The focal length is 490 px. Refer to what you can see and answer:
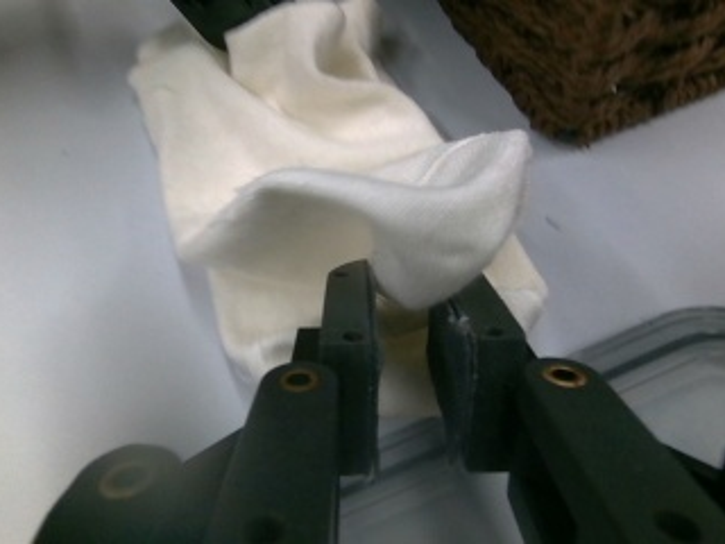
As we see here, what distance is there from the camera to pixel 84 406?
0.12 metres

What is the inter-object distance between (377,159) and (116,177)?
9.2 cm

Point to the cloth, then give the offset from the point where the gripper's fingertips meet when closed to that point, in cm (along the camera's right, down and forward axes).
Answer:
[331,193], offset (-1.3, -2.1, -1.9)

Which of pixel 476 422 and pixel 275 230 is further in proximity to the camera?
pixel 275 230

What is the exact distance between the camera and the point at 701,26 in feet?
0.39

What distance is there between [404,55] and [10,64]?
0.497 ft

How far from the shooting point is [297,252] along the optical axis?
0.332ft

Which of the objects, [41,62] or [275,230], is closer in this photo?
[275,230]

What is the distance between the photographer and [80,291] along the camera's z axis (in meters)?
0.14

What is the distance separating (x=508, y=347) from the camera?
7.2 cm

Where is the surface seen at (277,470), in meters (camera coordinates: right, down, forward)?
(-0.009, 0.022, 0.053)

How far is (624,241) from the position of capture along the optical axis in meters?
0.13

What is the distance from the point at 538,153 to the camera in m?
0.14

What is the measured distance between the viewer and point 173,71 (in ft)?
0.53

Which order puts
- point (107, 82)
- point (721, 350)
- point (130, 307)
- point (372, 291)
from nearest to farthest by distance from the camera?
point (372, 291) → point (721, 350) → point (130, 307) → point (107, 82)

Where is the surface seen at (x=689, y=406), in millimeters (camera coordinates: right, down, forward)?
(72, 30, 108)

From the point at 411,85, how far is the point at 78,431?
0.14 meters

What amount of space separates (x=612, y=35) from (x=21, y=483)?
0.17 m
